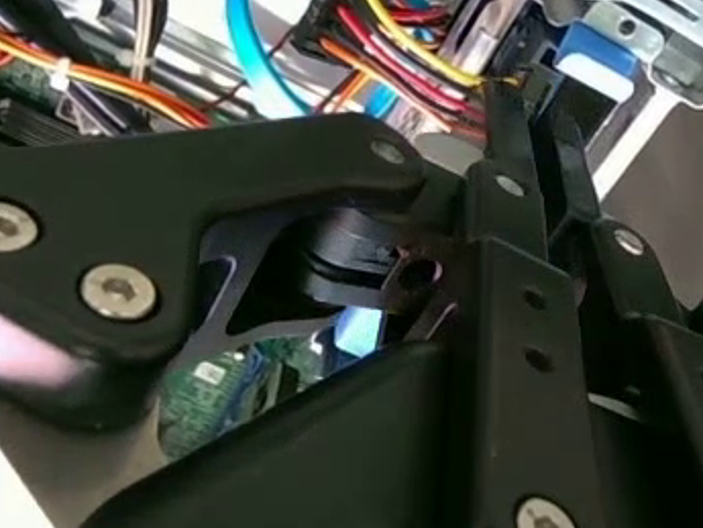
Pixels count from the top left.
Q1. The spot at [655, 102] or the spot at [380, 408]: which one is nearer the camera?
[A] the spot at [380, 408]
[B] the spot at [655, 102]
A1. [A]

Q2. Between the spot at [284, 286] and the spot at [123, 398], what's the distance?
[A] 4.3 cm
[B] 8.0 cm
A2. [A]

Q3. Is the spot at [284, 286] farther from the camera than the spot at [31, 72], or is it the other way around?
[A] the spot at [284, 286]
[B] the spot at [31, 72]
A3. [B]

Q4. What's the camera's distance to the spot at [96, 317]?
[A] 2.7 cm
[B] 11.7 cm
[C] 4.4 cm
[D] 7.2 cm
A4. [D]

Q5. How far away does the spot at [41, 102] sit from the point where this was shot?
[A] 61.6 cm
[B] 34.0 cm
A5. [B]

